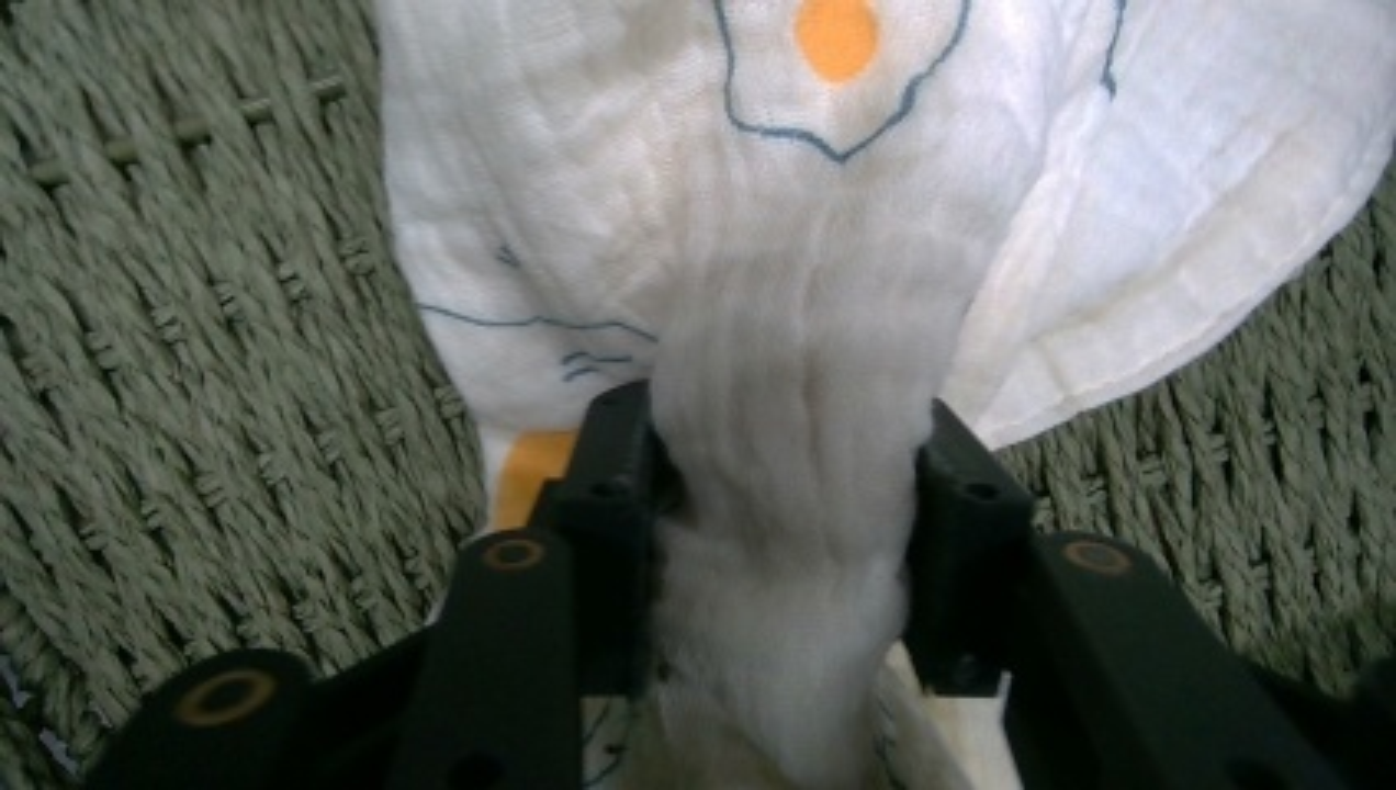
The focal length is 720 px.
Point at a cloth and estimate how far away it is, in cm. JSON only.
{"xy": [982, 199], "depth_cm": 8.3}
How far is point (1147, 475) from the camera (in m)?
0.13
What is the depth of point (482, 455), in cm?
12.0
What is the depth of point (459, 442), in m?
0.12
